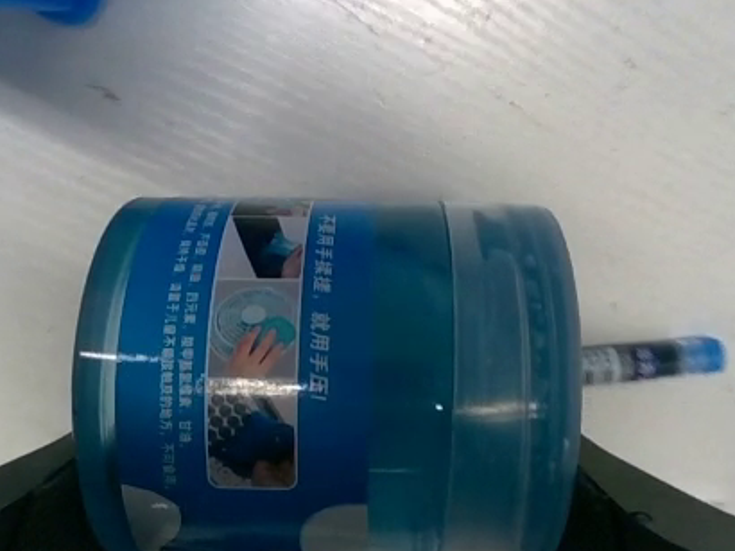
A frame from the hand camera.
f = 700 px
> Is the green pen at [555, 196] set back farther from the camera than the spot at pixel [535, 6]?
The camera can't see the green pen from here.
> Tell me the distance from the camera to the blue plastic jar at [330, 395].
Approximately 0.086 meters.
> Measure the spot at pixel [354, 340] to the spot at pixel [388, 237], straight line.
Approximately 0.017 meters.
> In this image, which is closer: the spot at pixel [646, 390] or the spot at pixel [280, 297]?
The spot at pixel [280, 297].
